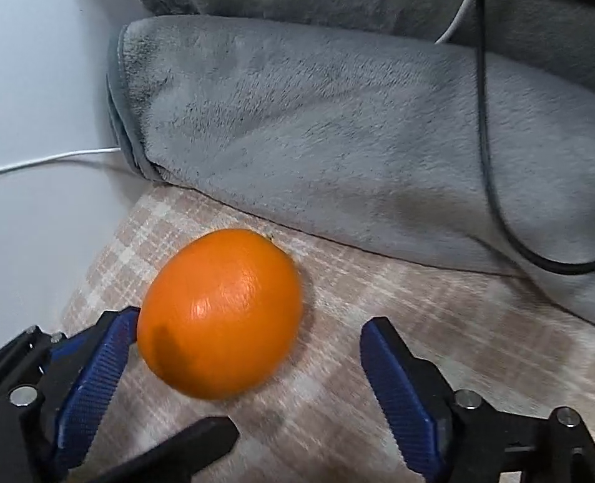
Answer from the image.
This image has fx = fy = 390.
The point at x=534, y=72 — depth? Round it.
About 11cm.
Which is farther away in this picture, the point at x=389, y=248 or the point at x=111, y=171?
The point at x=111, y=171.
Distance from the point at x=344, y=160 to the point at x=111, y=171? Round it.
About 17cm.
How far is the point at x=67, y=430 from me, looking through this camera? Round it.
About 6cm.
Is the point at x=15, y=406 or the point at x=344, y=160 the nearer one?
The point at x=15, y=406.
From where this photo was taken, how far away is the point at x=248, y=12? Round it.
About 17cm.
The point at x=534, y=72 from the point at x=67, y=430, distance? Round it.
About 17cm.
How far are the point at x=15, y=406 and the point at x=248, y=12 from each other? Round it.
About 20cm.
